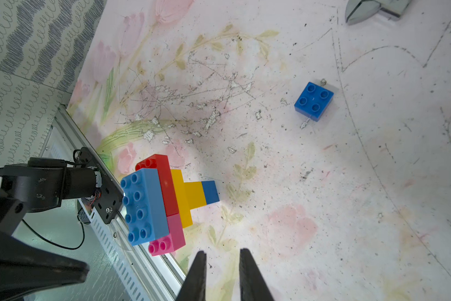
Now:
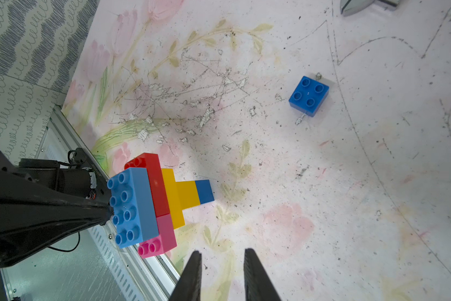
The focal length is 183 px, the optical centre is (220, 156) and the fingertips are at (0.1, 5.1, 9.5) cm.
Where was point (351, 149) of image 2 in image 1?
[355, 153]
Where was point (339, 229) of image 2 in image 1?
[341, 231]
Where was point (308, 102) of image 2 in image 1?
[314, 107]
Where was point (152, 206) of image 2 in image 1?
[163, 206]
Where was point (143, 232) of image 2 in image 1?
[155, 230]
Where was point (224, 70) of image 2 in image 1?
[230, 74]
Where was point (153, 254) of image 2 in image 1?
[163, 252]
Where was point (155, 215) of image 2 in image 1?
[165, 214]
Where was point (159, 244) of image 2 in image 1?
[170, 242]
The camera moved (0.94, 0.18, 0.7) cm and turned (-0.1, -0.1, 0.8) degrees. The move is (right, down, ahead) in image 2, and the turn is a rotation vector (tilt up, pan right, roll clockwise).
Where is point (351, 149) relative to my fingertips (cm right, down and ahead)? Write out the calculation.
In image 1: (355, 153)
Lens distortion: small
With the camera's turn undone = (355, 153) rotated by (0.1, 0.1, -0.8) degrees = (355, 151)
Parallax in x = 355 − 351 = 4 px, too small to triangulate
Depth ≈ 20.4 cm
Right of the camera = (x − centre x) × depth ÷ focal length = (351 − 220) × 20.4 ÷ 183 = 14.6 cm
Down from the camera = (y − centre y) × depth ÷ focal length = (149 − 156) × 20.4 ÷ 183 = -0.8 cm
From the fingertips = (right, down, depth) − fingertips = (14.6, -0.8, 20.4) − (0.1, 5.1, 9.5) = (14.5, -5.9, 10.9) cm
Between the fingers? no
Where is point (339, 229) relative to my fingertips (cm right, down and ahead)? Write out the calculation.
In image 1: (341, 231)
Lens distortion: small
With the camera's turn undone = (341, 231) rotated by (0.1, 0.1, -0.8) degrees = (342, 229)
Parallax in x = 342 − 339 = 3 px, too small to triangulate
Depth ≈ 20.5 cm
Right of the camera ≈ 13.3 cm
Down from the camera ≈ 7.7 cm
From the fingertips = (right, down, depth) − fingertips = (13.3, 7.7, 20.5) − (0.1, 5.1, 9.5) = (13.2, 2.6, 11.0) cm
Between the fingers? no
